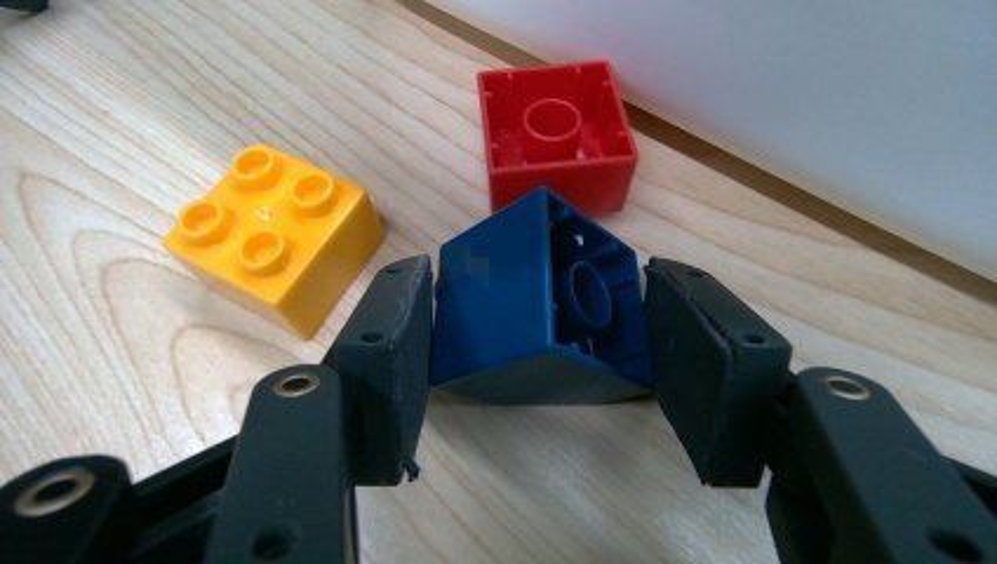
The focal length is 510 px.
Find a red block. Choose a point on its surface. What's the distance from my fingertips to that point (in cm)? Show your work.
Where the fingertips would meet: pixel (537, 311), depth ~ 11.2 cm
Red block: pixel (558, 139), depth ~ 11.0 cm
Forward = object depth - fingertip depth = 11.0 - 11.2 = -0.2 cm
Right of the fingertips ~ 0.4 cm
Down from the fingertips ~ -3.7 cm
Total distance = sqrt(forward**2 + right**2 + down**2) = sqrt((-0.2)**2 + 0.4**2 + (-3.7)**2) = 3.7 cm
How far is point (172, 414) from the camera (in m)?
0.107
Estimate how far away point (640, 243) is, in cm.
12.2
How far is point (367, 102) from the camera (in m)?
0.150
